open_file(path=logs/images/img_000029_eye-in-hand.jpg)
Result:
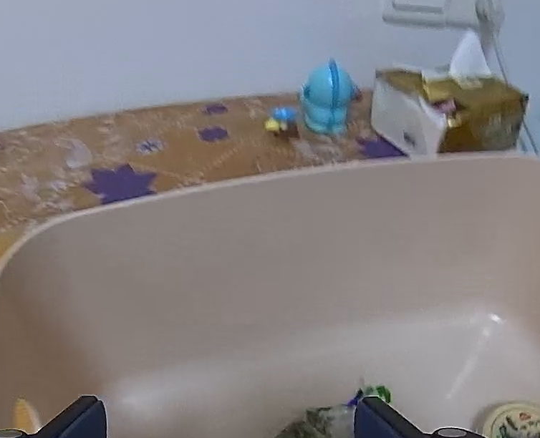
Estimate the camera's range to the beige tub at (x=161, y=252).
approximately 9.5 inches
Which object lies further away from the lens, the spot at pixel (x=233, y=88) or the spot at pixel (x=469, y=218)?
the spot at pixel (x=233, y=88)
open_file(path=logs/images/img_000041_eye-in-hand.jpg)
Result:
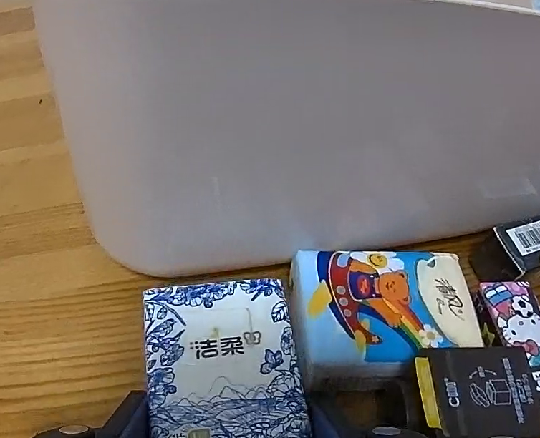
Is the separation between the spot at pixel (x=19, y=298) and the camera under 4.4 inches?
no
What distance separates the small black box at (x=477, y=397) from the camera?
approximately 5.7 inches
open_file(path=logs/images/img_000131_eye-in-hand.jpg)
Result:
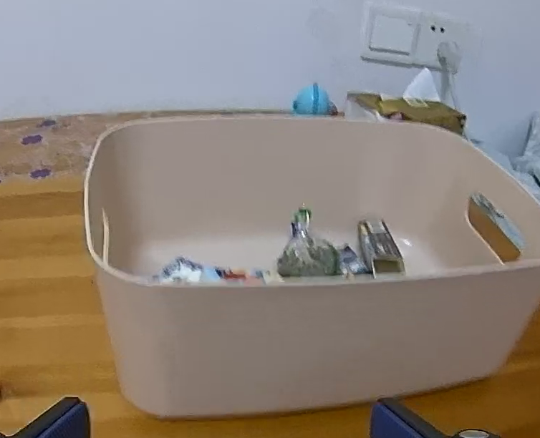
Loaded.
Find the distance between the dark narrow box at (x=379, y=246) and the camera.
approximately 16.1 inches
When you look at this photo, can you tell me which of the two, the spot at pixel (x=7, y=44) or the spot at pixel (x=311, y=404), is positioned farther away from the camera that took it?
the spot at pixel (x=7, y=44)
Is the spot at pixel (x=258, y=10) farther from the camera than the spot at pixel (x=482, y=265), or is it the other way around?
the spot at pixel (x=258, y=10)
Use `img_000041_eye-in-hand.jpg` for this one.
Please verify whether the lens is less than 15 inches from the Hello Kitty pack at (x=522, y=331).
yes
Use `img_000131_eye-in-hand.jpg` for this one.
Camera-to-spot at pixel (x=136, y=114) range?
approximately 28.7 inches
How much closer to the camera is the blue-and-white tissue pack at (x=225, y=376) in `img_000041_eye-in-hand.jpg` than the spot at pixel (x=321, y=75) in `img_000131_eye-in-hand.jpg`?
25.0 inches
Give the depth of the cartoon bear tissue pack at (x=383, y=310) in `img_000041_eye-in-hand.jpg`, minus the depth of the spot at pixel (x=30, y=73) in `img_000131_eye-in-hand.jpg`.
-19.6 inches
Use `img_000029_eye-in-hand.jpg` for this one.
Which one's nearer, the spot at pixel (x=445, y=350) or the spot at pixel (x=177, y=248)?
the spot at pixel (x=177, y=248)
